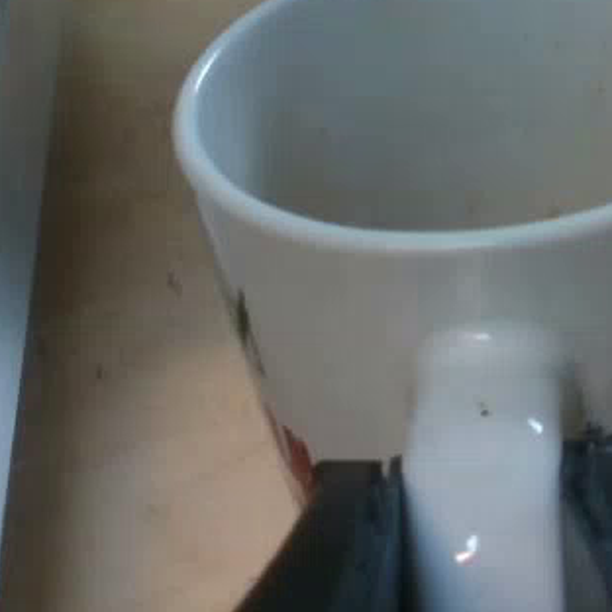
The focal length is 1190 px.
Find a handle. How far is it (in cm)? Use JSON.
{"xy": [495, 405], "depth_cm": 11.9}
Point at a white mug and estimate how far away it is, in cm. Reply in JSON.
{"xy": [495, 163], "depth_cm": 20.1}
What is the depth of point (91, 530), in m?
0.224
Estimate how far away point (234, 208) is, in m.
0.145
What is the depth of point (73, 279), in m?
0.276
